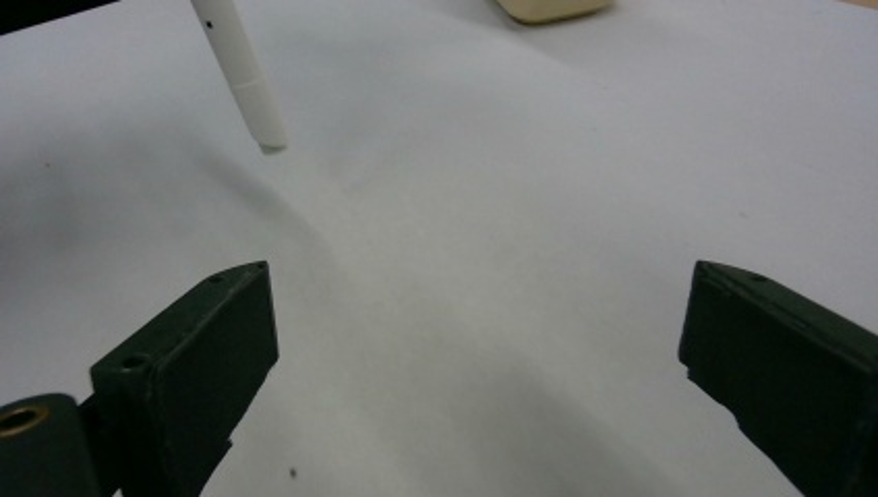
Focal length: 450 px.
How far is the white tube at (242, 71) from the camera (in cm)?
16.2
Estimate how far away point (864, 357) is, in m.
0.06
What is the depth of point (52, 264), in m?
0.20
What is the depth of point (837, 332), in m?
0.07
